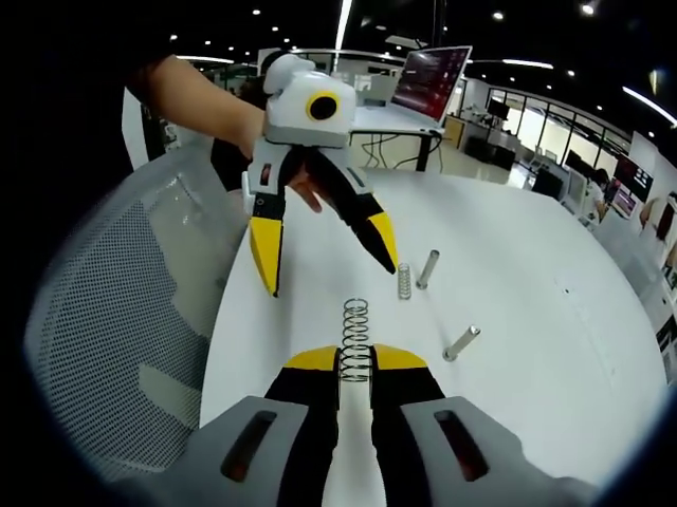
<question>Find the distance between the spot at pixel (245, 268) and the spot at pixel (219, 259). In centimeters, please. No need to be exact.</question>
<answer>I get 5 centimeters.</answer>
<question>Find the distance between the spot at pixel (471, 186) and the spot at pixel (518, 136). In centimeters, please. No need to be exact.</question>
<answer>I get 583 centimeters.</answer>
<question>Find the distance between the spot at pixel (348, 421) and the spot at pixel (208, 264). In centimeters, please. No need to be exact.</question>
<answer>I get 25 centimeters.</answer>
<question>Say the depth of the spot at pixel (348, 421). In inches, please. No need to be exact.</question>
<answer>6 inches, roughly.</answer>
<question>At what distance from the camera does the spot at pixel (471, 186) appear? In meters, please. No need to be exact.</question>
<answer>Somewhere near 0.60 meters.</answer>
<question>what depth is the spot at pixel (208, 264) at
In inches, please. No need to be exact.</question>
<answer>10 inches, roughly.</answer>
